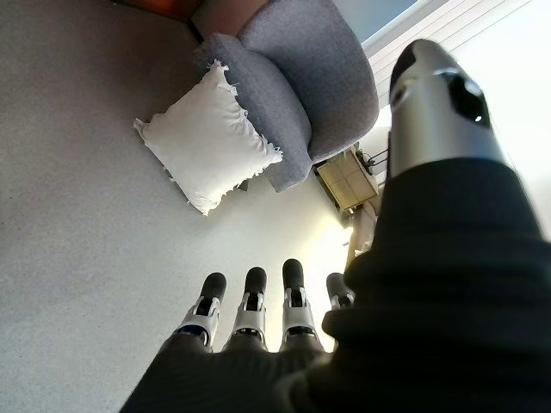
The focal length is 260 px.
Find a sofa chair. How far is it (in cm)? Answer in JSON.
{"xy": [293, 77], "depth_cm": 132.3}
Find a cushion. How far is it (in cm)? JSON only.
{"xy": [208, 138], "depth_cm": 84.5}
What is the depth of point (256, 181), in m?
1.40
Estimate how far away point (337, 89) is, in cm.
129.4
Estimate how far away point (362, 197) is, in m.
2.22
